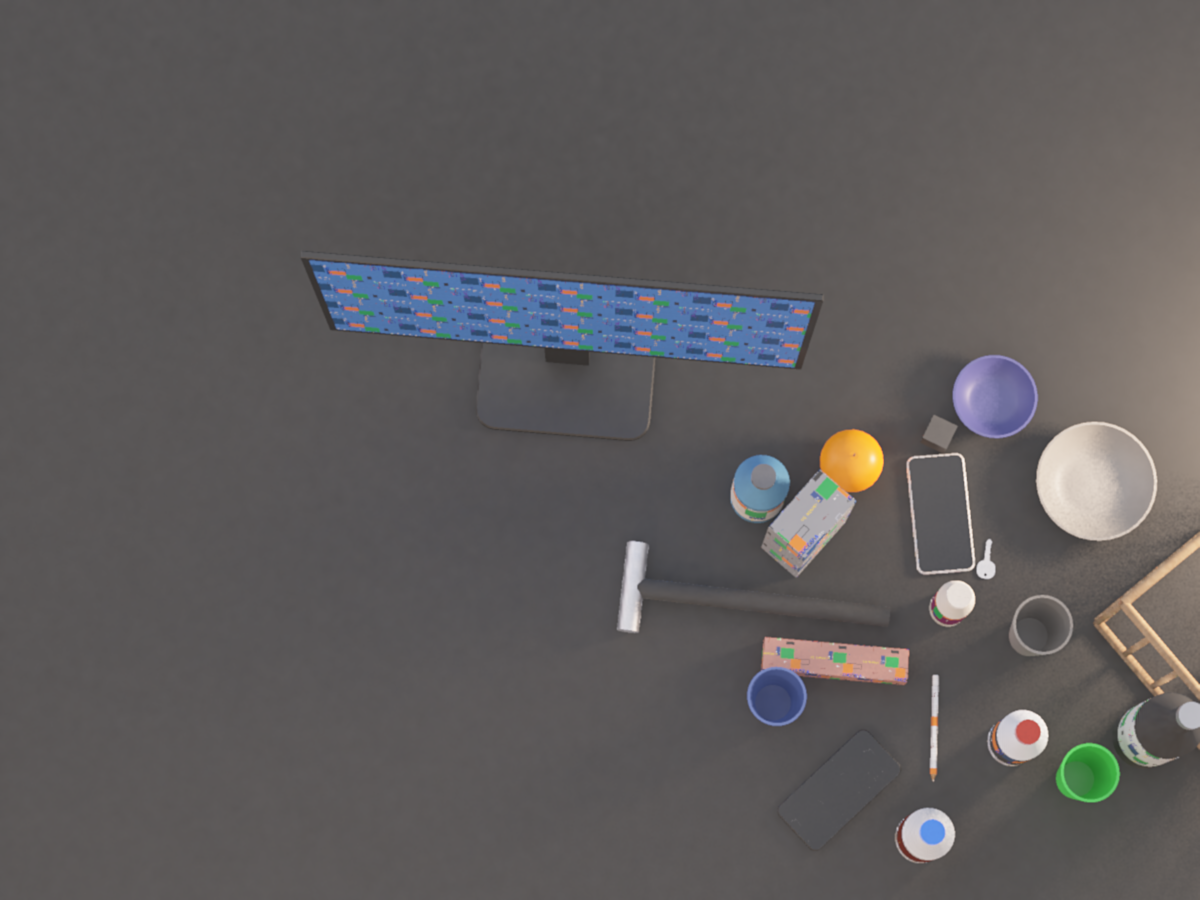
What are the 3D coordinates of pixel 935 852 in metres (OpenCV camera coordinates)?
(0.399, 0.478, 3.431)

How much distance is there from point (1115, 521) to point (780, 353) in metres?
0.502

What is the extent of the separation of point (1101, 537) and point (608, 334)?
677mm

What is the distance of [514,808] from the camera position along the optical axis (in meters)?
3.547

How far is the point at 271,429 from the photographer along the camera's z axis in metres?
3.634

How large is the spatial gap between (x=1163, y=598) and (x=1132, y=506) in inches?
4.75

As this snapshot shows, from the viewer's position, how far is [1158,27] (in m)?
3.730

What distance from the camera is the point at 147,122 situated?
3708mm

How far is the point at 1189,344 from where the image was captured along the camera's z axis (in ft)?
11.986

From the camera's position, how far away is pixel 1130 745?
346.2cm

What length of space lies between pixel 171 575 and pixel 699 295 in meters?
0.834

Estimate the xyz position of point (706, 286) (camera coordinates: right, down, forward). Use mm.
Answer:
(117, -179, 3164)

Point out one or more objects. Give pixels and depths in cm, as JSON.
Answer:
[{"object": "cup", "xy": [776, 696], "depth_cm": 356.8}]

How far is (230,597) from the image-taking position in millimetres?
3595

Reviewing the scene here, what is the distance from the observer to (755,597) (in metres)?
3.569
